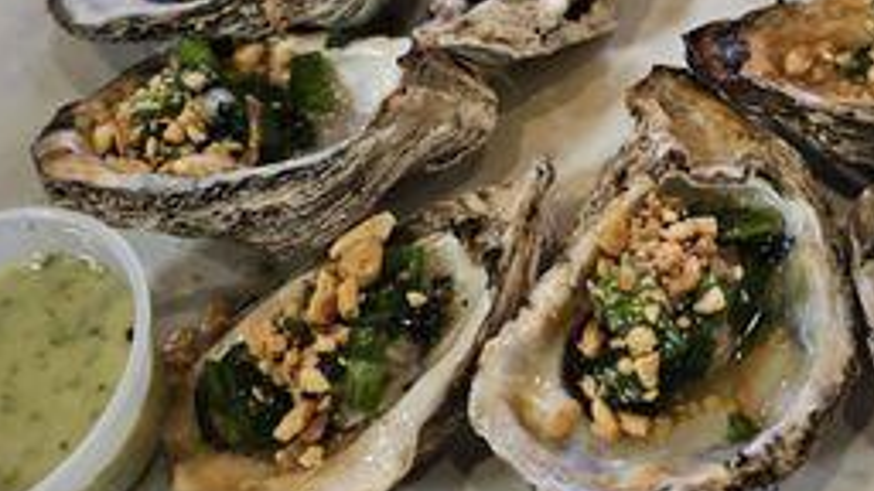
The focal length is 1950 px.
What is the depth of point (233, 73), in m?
0.36
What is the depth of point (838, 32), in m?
0.36
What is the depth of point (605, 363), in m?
0.32
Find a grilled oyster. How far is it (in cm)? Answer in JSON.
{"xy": [261, 138], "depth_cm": 35.3}
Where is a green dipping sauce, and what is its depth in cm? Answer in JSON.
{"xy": [1, 387], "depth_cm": 32.8}
